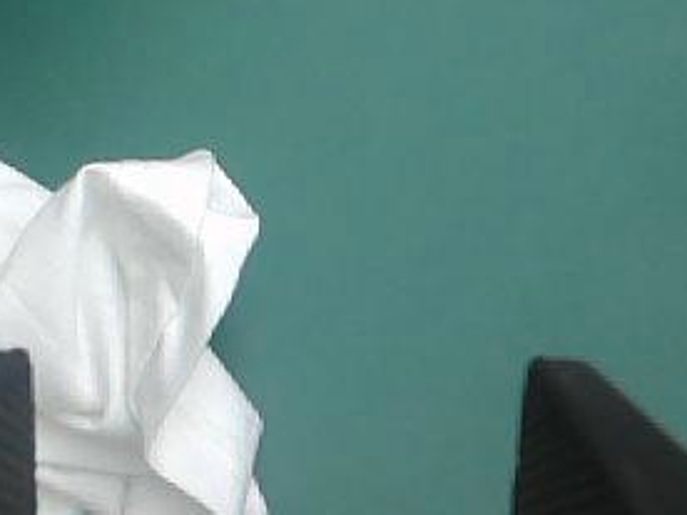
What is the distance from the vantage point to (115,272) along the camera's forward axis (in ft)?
1.08

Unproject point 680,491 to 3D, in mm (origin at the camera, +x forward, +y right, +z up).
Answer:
(97, 25, -17)

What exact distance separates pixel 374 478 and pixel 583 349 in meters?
0.08

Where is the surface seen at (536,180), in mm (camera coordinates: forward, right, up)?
(431, 67, 27)

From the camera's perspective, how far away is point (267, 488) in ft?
1.27

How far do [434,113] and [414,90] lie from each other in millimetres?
11

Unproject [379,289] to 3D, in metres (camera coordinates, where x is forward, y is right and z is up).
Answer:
(0.412, 0.012, -0.010)

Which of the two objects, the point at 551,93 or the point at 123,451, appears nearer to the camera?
the point at 123,451

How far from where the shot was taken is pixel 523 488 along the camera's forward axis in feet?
0.40

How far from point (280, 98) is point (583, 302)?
12.4 cm

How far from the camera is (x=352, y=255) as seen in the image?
41.4cm

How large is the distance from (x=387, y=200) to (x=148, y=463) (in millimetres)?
125

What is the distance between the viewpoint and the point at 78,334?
0.33 meters

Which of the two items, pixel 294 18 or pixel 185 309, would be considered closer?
pixel 185 309

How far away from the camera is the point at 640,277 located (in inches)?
16.77

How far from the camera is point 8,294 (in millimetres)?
313

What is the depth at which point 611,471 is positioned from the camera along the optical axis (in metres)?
0.10

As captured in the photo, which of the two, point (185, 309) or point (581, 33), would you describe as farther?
point (581, 33)

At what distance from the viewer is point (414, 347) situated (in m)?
0.41

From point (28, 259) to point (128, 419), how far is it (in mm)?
53

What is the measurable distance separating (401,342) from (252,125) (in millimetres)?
89
